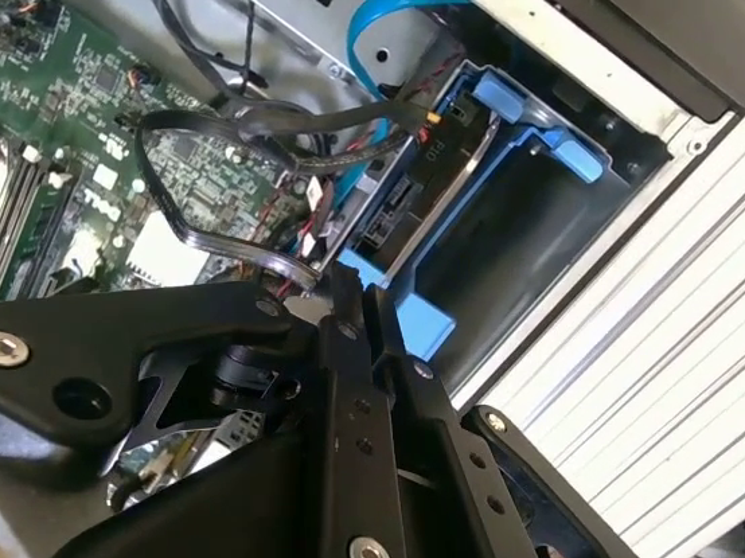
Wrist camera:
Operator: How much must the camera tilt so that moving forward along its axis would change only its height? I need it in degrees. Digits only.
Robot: 19
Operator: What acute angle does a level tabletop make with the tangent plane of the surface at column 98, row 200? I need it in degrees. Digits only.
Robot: 3
